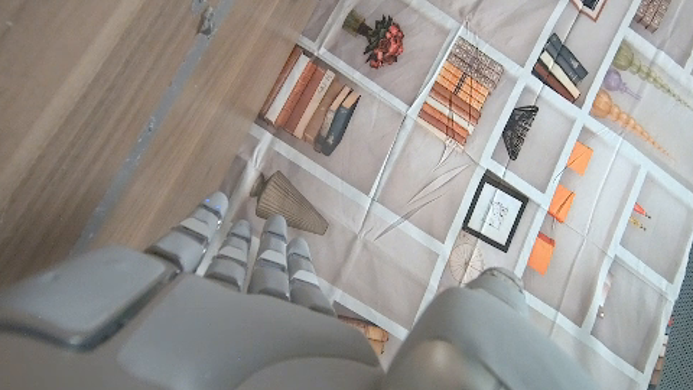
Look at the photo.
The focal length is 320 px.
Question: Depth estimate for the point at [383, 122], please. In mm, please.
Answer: About 576 mm

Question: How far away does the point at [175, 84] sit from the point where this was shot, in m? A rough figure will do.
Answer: About 0.23 m

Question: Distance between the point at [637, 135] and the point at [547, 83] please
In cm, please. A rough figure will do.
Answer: About 21 cm

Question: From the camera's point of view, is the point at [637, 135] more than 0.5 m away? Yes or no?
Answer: Yes

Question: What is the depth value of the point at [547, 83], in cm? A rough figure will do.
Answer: About 67 cm

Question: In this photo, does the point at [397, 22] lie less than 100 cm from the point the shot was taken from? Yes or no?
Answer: Yes

